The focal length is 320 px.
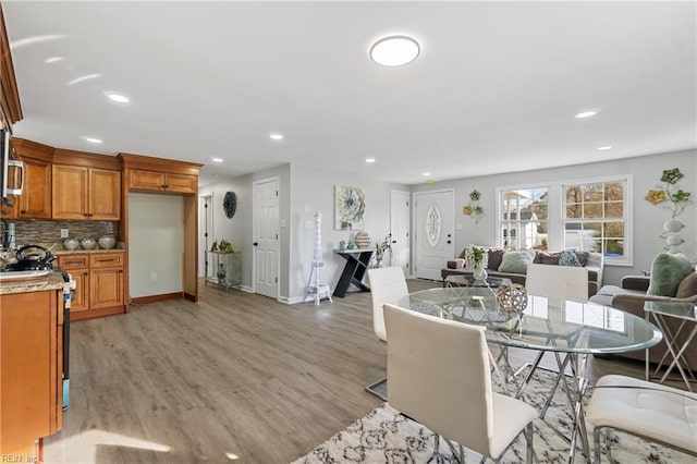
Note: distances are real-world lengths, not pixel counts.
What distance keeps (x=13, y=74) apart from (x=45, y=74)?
18 cm

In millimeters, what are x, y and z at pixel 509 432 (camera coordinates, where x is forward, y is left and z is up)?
(1212, -617, -771)

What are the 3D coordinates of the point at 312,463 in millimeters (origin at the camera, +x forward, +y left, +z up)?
(1651, 191, -1211)

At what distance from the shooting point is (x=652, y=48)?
1868 millimetres

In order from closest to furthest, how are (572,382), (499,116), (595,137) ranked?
(572,382)
(499,116)
(595,137)

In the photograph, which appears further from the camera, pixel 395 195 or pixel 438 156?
pixel 395 195

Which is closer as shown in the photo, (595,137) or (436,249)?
(595,137)

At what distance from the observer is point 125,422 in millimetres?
2023

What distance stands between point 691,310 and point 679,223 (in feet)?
9.95

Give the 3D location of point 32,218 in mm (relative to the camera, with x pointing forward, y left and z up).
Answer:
(3979, 3988, 172)

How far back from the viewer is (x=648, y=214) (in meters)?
4.71

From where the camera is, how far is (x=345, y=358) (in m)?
2.98

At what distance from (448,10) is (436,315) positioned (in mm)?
1686

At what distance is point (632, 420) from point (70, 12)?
3155 mm

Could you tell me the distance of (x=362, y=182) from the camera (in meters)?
6.42

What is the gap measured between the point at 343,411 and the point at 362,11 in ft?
7.76

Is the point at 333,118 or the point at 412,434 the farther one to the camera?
the point at 333,118

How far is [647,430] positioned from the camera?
124 cm

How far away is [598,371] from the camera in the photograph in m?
2.69

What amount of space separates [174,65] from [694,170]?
6302mm

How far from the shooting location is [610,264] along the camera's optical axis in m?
5.04

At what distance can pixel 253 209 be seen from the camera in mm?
6027

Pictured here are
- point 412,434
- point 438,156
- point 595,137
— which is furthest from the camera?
point 438,156
